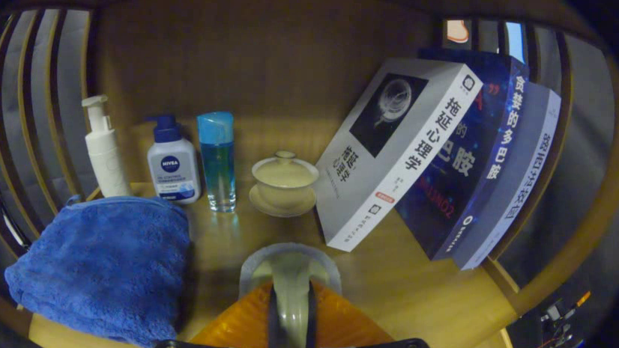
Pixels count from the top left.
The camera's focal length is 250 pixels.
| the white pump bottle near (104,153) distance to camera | 22.0 centimetres |
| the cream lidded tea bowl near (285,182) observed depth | 27.8 centimetres |
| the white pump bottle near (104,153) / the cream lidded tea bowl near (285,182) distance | 23.1 centimetres |
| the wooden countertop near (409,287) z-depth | 20.8 centimetres |
